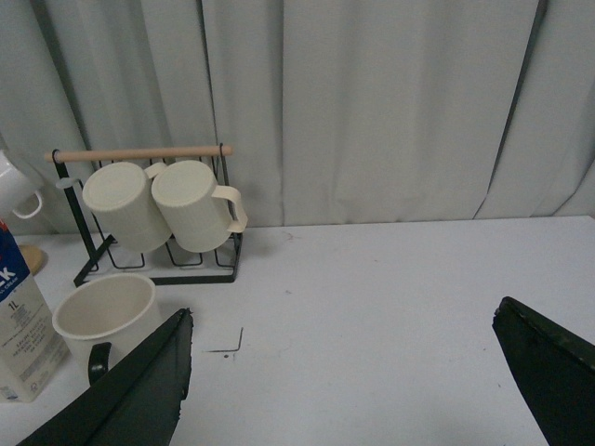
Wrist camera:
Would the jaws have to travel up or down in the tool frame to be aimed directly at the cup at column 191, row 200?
For pointing at the cup at column 191, row 200, the required vertical shift in the gripper's own frame is down.
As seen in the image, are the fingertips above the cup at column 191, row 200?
No.
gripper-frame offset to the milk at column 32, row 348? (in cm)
My fingers reach the milk at column 32, row 348 once I move 27.2 cm to the left, 21.7 cm down and 17.8 cm forward.
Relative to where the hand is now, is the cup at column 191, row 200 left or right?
Horizontally, the cup at column 191, row 200 is offset from the gripper to the left.
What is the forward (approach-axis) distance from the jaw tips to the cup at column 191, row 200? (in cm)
Ignoring sideways offset, the cup at column 191, row 200 is ahead of the fingertips along the tool axis by 30.3 cm.
